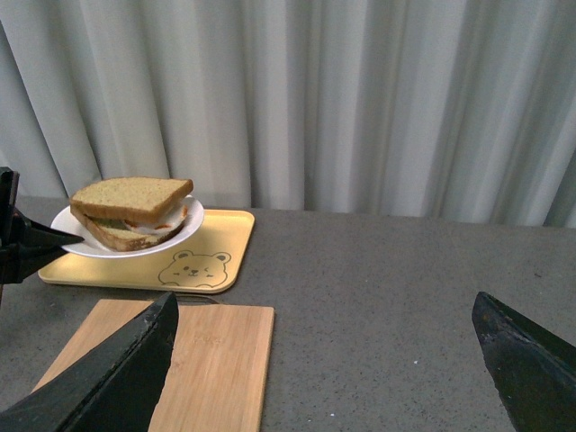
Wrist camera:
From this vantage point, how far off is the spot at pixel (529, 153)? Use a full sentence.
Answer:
Relative to the camera, the spot at pixel (529, 153) sits at a depth of 65.4 centimeters.
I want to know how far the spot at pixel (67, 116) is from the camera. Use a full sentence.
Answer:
Along the camera's viewing axis, the spot at pixel (67, 116) is 67.1 centimeters out.
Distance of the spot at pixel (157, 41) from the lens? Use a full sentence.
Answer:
As far as I can tell, the spot at pixel (157, 41) is 60.2 centimeters from the camera.
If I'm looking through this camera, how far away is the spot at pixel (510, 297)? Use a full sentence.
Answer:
From the viewpoint of this photo, the spot at pixel (510, 297) is 50.8 centimeters away.
